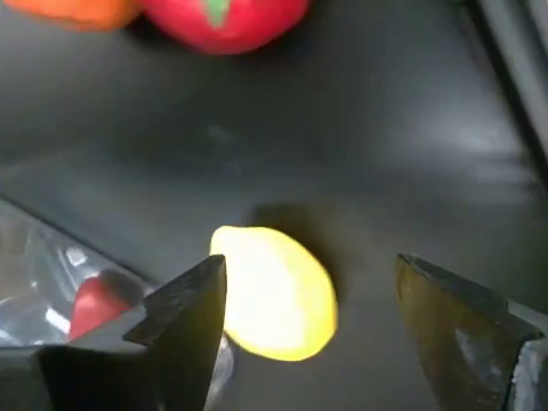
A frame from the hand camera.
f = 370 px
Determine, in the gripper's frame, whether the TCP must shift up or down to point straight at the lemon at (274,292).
Go down.
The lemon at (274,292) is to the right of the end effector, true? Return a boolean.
false
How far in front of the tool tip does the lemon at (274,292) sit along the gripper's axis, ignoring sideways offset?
The lemon at (274,292) is 48 millimetres ahead.
